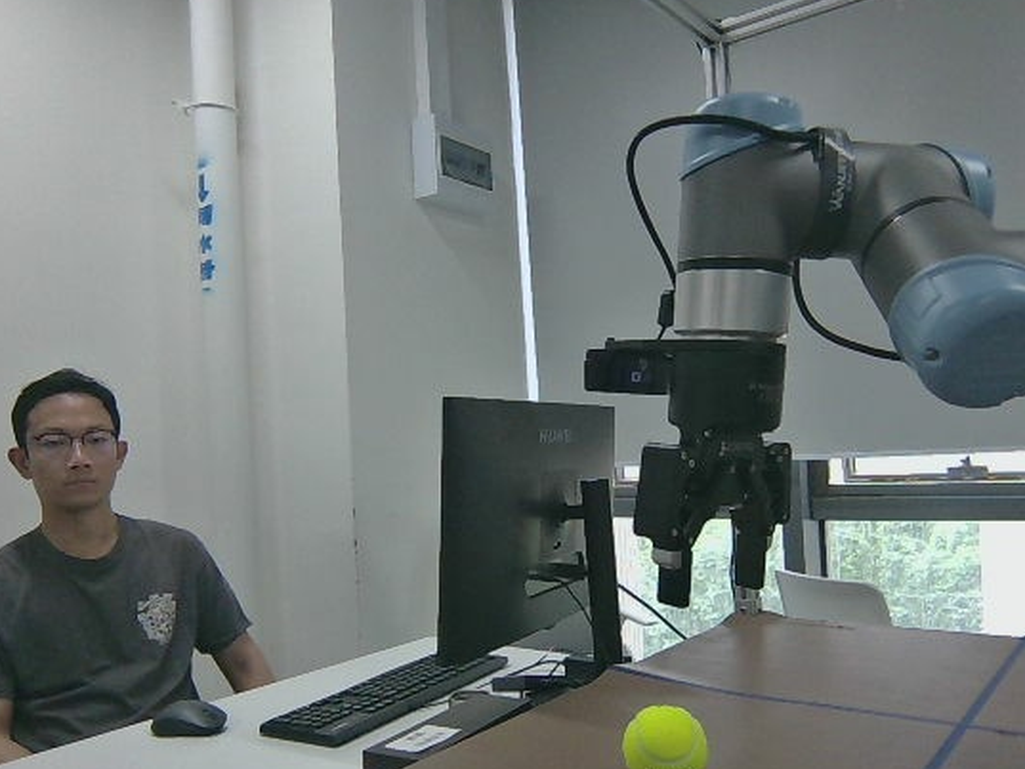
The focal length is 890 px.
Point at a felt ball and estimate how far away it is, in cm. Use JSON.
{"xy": [663, 739], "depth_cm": 70.8}
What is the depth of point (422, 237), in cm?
258.2
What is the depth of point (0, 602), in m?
1.471
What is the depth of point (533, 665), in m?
1.427
